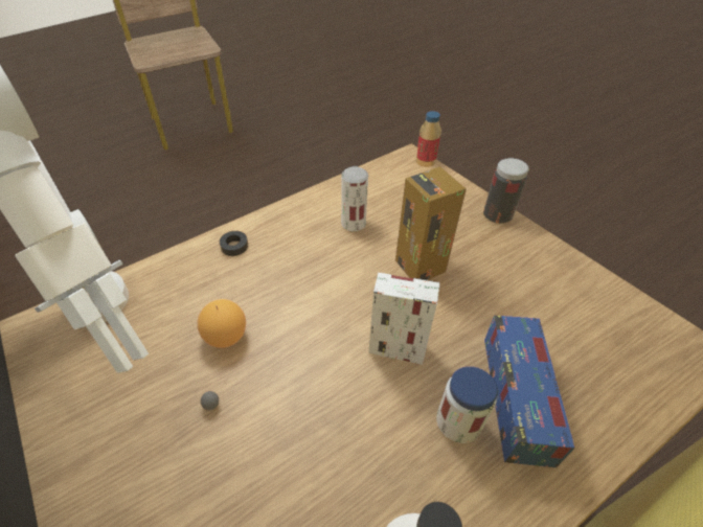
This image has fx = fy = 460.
Not the pixel distance, the real one: how far is the box seen at x=402, y=317 from the bottle seen at x=429, y=140? Round it. Write numbers in words. twenty-two inches
Not the pixel distance, the real one: how far is the can seen at x=354, y=199 from the spot at pixel x=547, y=145? Round it. Write numbers in words. seventy-six inches
Not the pixel distance, the real one: how far is the spot at pixel x=428, y=325 from the spot at pixel x=518, y=323? Round it. Write numbers in words. six inches
